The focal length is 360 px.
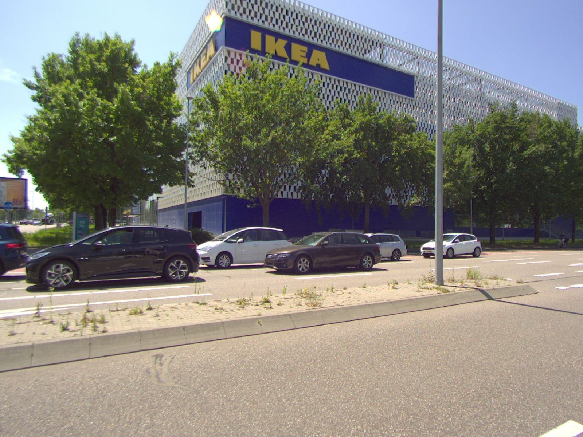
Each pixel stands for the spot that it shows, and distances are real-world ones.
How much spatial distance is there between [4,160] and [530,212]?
186 ft

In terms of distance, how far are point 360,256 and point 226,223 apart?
29528mm

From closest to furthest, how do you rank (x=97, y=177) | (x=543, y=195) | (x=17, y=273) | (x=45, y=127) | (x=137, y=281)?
(x=137, y=281) → (x=17, y=273) → (x=45, y=127) → (x=97, y=177) → (x=543, y=195)

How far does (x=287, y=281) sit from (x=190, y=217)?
4806cm

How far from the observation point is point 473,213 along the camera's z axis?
41.7m

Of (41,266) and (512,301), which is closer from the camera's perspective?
(512,301)

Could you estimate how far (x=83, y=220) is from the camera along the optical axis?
2477 cm

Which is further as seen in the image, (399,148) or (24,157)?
(399,148)

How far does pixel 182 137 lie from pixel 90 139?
758 cm

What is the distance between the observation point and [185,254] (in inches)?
405

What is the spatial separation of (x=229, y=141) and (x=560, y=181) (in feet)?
136

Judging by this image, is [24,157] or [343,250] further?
[24,157]

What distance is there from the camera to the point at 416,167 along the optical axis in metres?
30.5

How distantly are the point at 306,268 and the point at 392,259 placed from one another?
6.98m

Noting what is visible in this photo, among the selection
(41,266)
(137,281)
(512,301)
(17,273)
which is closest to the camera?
(512,301)

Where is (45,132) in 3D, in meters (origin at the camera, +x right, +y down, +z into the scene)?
(-14.94, -5.00, 21.74)

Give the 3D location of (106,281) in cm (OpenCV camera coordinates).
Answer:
(-484, 158, 939)

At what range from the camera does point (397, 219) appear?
5487 centimetres

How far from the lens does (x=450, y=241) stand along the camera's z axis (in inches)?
830

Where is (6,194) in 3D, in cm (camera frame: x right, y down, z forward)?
(-2624, -209, 3293)

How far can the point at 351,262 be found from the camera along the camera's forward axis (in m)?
13.1

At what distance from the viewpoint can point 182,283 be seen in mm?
8954

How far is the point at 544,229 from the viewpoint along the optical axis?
7213 cm
